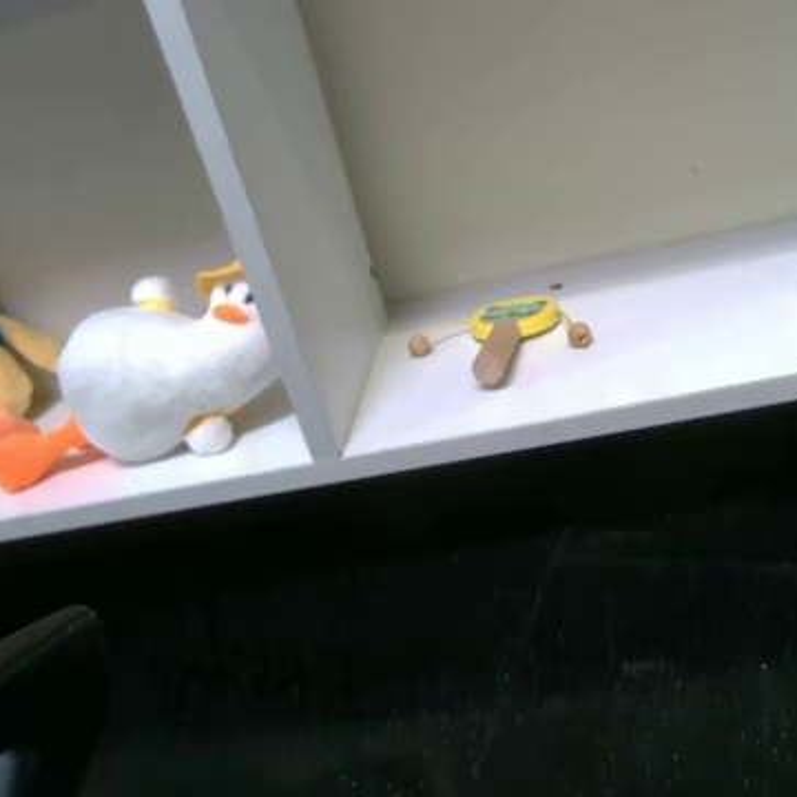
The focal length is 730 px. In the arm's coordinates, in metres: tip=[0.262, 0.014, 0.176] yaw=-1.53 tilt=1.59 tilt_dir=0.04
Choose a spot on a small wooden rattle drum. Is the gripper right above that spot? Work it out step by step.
Small wooden rattle drum: pixel (505, 335)
Going straight down, the gripper lands: below the image
Gap right in the image ≈ 0.002 m
Gap up in the image ≈ 0.278 m
Image right, in the arm's axes = (cos(yaw), sin(yaw)) = (cos(-1.53), sin(-1.53)) = (0.041, -0.999)
Image up, in the arm's axes = (-sin(yaw), cos(yaw)) = (0.999, 0.041)
Move = gap right * image right + gap up * image up = 0.002 * (0.041, -0.999) + 0.278 * (0.999, 0.041) = (0.278, 0.009) m
Target = tip + move = (0.262, 0.014) + (0.278, 0.009) = (0.540, 0.023) m
Length of the move = sqrt(0.278^2 + 0.009^2) = 0.278 m
Lined up (within 0.02 m)? 0.278 >= 0.02, so no
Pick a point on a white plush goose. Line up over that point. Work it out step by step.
White plush goose: pixel (160, 379)
Going straight down, the gripper lands: below the image
Gap right in the image ≈ -0.156 m
Gap up in the image ≈ 0.229 m
Image right, in the arm's axes = (cos(yaw), sin(yaw)) = (cos(-1.53), sin(-1.53)) = (0.041, -0.999)
Image up, in the arm's axes = (-sin(yaw), cos(yaw)) = (0.999, 0.041)
Move = gap right * image right + gap up * image up = -0.156 * (0.041, -0.999) + 0.229 * (0.999, 0.041) = (0.222, 0.165) m
Target = tip + move = (0.262, 0.014) + (0.222, 0.165) = (0.484, 0.179) m
Length of the move = sqrt(0.222^2 + 0.165^2) = 0.277 m
Lined up before the move (within 0.02 m)? 0.277 >= 0.02, so no
